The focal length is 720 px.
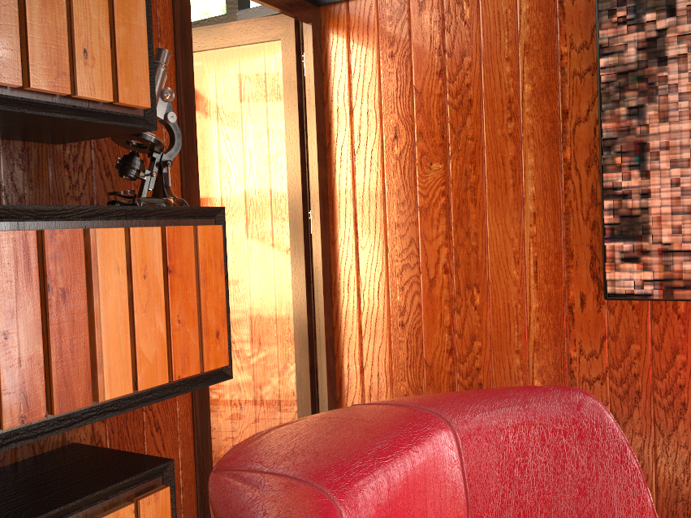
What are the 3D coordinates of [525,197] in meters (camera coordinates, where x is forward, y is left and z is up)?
(2.22, -0.55, 0.19)

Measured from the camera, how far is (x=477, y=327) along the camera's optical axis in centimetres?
232

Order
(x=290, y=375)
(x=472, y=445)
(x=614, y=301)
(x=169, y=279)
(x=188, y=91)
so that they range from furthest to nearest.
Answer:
(x=290, y=375) > (x=614, y=301) > (x=188, y=91) > (x=169, y=279) > (x=472, y=445)

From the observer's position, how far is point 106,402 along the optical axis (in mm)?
1330

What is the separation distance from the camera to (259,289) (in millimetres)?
2637

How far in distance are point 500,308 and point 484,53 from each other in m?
0.80

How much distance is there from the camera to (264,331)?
8.66ft

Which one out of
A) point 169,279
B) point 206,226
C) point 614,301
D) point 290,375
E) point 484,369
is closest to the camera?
point 169,279

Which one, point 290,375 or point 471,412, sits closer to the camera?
point 471,412

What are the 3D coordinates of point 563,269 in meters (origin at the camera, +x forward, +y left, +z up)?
(2.17, -0.66, -0.03)

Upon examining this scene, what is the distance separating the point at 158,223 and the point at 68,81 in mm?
335

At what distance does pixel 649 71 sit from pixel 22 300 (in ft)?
5.49

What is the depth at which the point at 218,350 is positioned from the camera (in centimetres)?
156

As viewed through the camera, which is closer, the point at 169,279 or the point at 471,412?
the point at 471,412

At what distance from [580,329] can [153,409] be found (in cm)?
125

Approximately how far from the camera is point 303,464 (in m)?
0.59

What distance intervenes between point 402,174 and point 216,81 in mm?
798

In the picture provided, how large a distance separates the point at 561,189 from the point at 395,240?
1.89ft

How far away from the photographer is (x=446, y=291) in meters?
2.36

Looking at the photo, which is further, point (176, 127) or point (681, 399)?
point (681, 399)

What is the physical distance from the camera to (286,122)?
2555mm

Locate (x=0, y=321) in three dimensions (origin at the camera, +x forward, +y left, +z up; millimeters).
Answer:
(1114, 535, -96)

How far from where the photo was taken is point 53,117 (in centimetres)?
123
